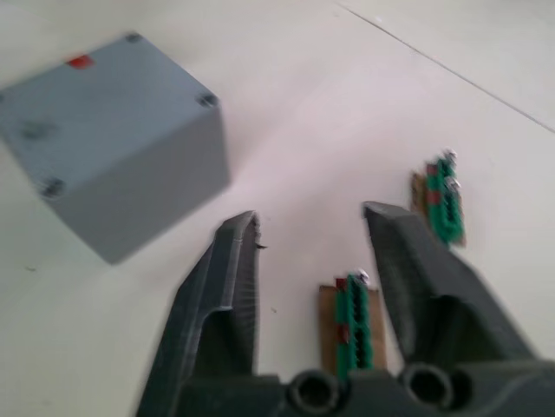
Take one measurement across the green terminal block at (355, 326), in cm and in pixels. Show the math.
Physical size ~ 1.2 cm
Edges: (337, 326), (369, 326)
Apparent size = 369 - 337 = 32 px
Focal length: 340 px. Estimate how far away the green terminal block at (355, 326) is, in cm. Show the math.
Distance from the camera = focal length * physical size / apparent size = 340 * 1.2 / 32 = 12.8 cm
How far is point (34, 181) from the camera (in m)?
0.110
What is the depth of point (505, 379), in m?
0.048
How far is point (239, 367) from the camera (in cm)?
7.0
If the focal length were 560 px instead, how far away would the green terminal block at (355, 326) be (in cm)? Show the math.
Distance from the camera = focal length * physical size / apparent size = 560 * 1.2 / 32 = 21.0 cm
